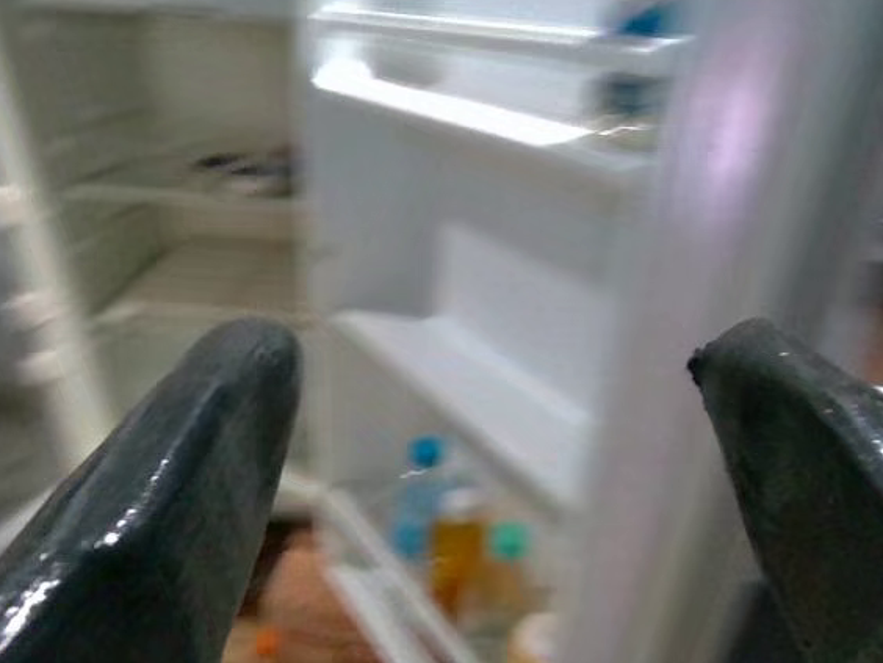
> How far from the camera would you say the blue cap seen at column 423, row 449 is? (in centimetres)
Maybe 58.8 cm.
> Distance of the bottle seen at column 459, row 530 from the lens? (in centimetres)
The camera is 54.1 cm from the bottle seen at column 459, row 530.
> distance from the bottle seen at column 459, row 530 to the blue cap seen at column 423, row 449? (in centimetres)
Around 8.3 cm, point to point.
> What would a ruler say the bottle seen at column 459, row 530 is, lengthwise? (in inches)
I'd guess 4.4 in.
